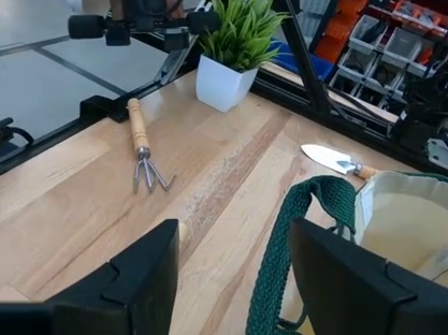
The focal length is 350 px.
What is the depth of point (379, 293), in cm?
6.2
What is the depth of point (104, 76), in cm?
216.7
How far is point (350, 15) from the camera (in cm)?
222.5
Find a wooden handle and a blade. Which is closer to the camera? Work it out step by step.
Wooden handle: pixel (139, 134), depth: about 38.9 cm
Blade: pixel (324, 156), depth: about 47.8 cm
Compare the depths: 38.9 < 47.8
Closer: wooden handle
